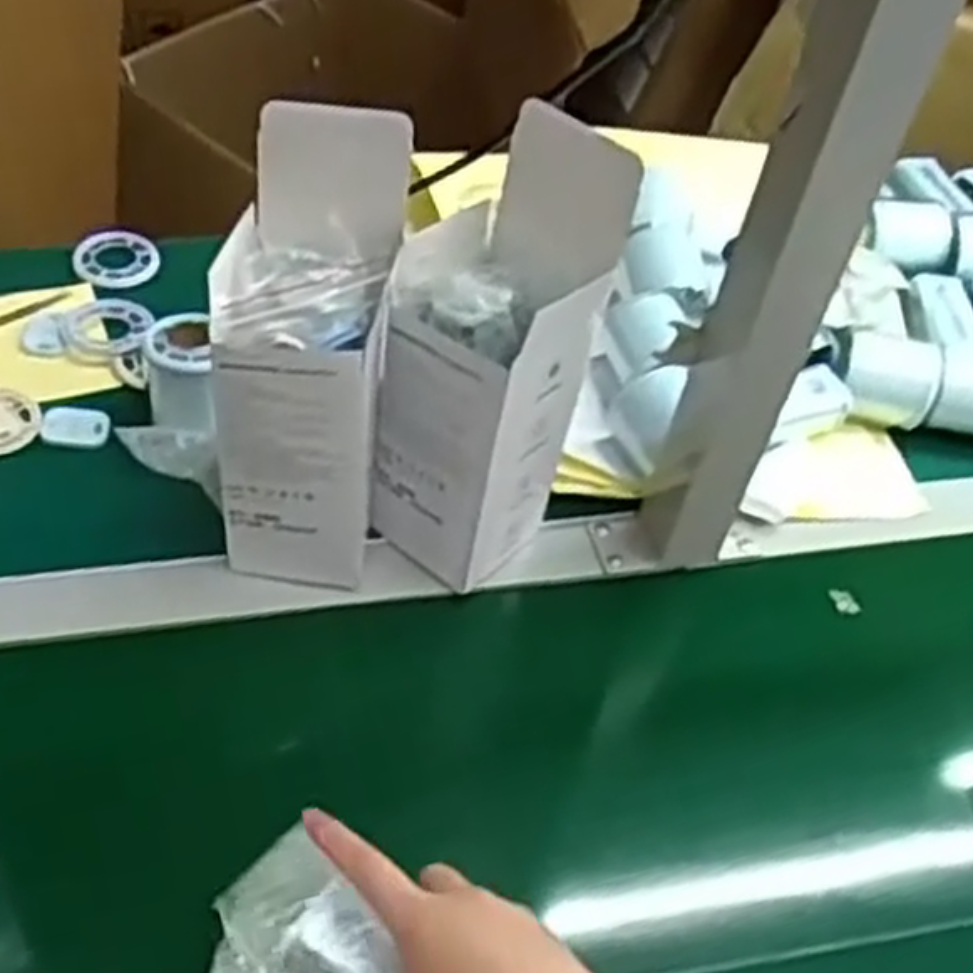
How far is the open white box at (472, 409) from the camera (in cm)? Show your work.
Edge pixels: (556, 109), (419, 566)
Actual size: about 24.3 cm
Apparent size = sqrt((556 - 419)^2 + (566 - 109)^2) = 477 px
Focal length: about 1270 px
Depth = focal length * actual size / apparent size = 1270 * 24.3 / 477 = 64.7 cm
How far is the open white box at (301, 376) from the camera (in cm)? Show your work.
Edge pixels: (326, 104), (267, 577)
Actual size: about 23.9 cm
Apparent size = sqrt((326 - 267)^2 + (577 - 104)^2) = 477 px
Depth = focal length * actual size / apparent size = 1270 * 23.9 / 477 = 63.6 cm
